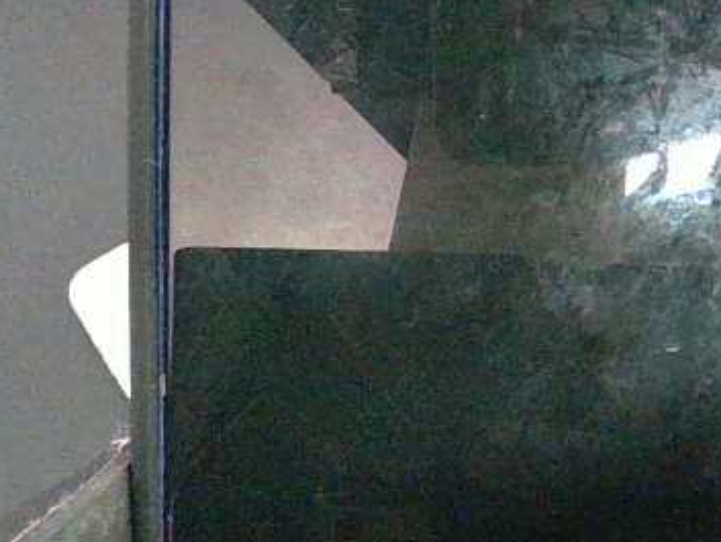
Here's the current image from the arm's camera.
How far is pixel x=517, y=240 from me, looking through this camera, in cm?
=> 7.7
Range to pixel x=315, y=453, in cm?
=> 8.4
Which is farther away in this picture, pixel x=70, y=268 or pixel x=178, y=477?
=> pixel x=70, y=268
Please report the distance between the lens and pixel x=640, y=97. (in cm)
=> 7.1
